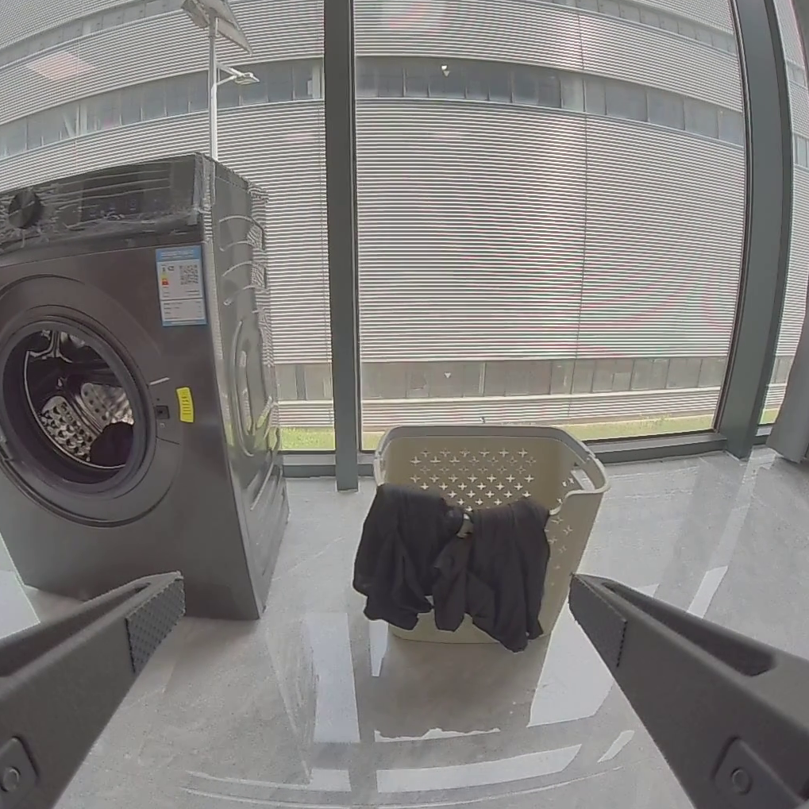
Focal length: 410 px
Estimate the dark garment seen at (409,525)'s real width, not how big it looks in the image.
11.3 centimetres
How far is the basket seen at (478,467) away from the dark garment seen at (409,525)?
30.4 centimetres
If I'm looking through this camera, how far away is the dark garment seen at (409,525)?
56.5 centimetres
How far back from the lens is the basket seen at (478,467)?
81.8 centimetres
